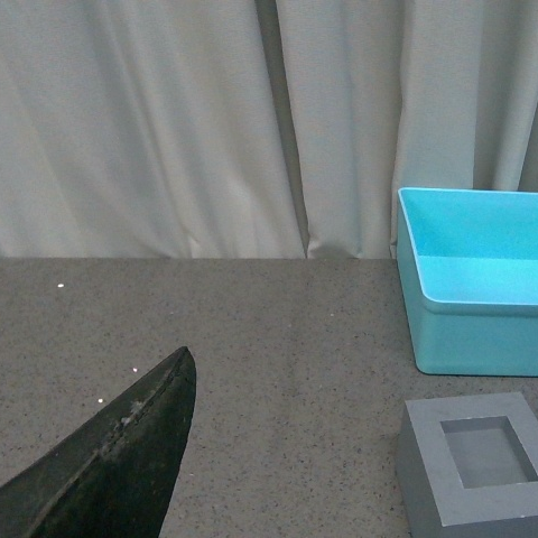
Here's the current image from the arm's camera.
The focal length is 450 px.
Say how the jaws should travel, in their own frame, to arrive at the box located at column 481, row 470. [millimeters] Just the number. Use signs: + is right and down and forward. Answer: (+88, +193, +113)
